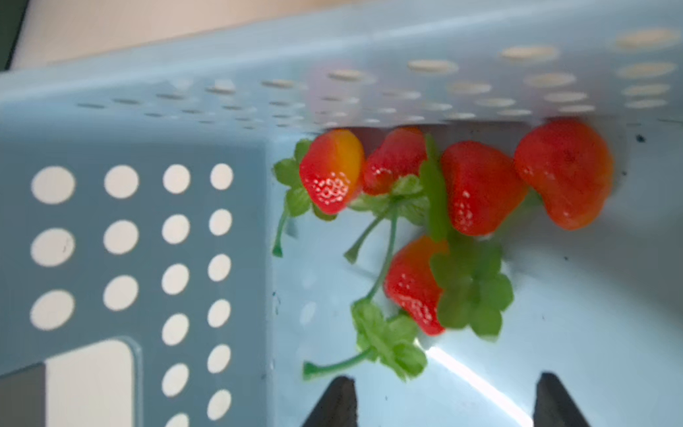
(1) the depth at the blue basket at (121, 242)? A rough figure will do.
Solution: 6 inches
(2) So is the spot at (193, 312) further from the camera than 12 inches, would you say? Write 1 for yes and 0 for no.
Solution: 0
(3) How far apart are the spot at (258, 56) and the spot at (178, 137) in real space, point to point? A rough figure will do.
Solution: 3 inches
